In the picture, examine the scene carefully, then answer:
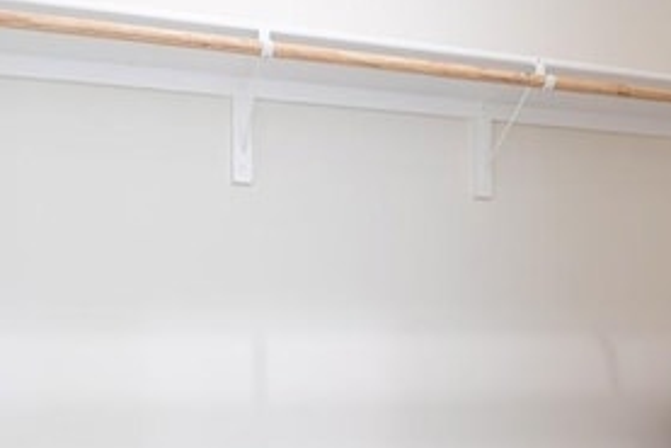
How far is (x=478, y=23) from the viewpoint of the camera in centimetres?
196

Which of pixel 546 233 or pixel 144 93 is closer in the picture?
pixel 144 93

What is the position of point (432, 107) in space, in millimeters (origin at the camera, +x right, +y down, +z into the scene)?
(243, -281, 1828)

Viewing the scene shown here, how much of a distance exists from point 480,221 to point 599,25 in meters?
0.69

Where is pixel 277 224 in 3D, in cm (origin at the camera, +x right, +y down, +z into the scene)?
(-14, 1, 167)

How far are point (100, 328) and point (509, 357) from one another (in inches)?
40.8

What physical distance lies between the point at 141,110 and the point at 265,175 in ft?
1.04

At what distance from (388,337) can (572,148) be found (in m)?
0.76

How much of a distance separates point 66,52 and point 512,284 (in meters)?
1.21

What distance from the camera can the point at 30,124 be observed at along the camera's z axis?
4.99ft

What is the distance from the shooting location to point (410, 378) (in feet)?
5.57

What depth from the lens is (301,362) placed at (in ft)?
5.31

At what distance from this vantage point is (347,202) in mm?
1732

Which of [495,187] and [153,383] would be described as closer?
[153,383]

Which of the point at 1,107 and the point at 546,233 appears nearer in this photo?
the point at 1,107

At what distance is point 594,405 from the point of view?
1856 mm

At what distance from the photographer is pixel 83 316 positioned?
1.48 meters

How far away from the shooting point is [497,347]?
1.79 m

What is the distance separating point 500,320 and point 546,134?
529mm

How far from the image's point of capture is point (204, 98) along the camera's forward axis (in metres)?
1.66

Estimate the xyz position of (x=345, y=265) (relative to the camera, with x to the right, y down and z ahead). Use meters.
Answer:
(0.02, 0.11, 1.70)
